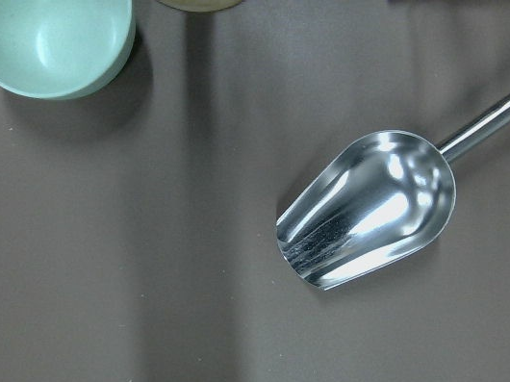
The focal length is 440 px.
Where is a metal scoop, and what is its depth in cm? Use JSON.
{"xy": [369, 208], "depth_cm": 35.4}
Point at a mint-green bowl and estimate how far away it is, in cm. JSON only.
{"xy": [46, 42], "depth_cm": 38.2}
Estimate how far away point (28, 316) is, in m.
0.39
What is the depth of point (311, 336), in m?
0.38
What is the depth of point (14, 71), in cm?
36.1
